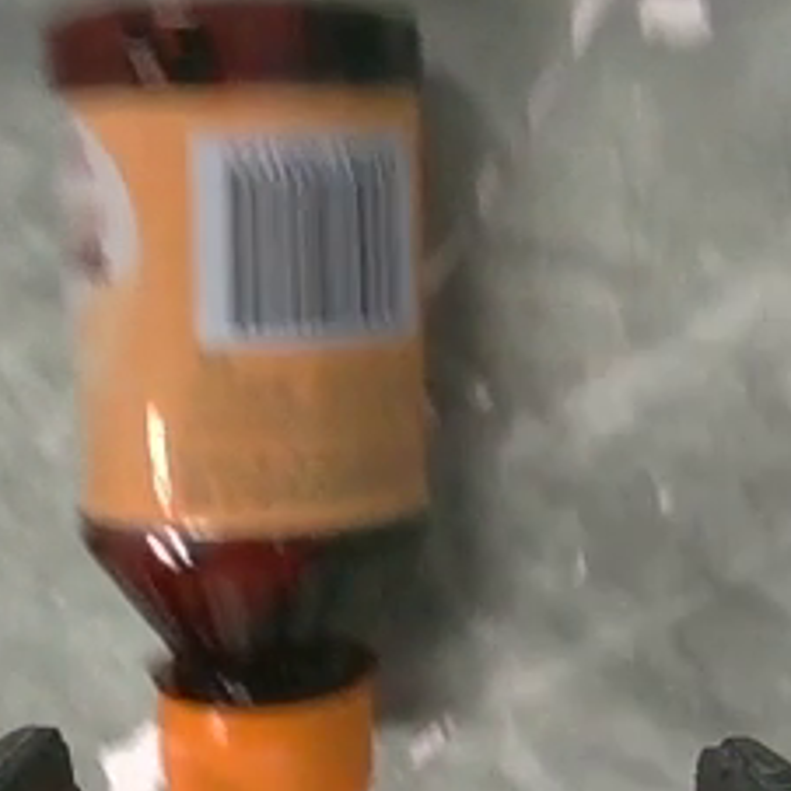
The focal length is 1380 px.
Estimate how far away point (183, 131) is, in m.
0.147
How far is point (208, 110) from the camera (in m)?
0.146
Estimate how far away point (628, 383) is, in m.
0.178
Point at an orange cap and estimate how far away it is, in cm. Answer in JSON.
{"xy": [288, 761], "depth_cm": 17.3}
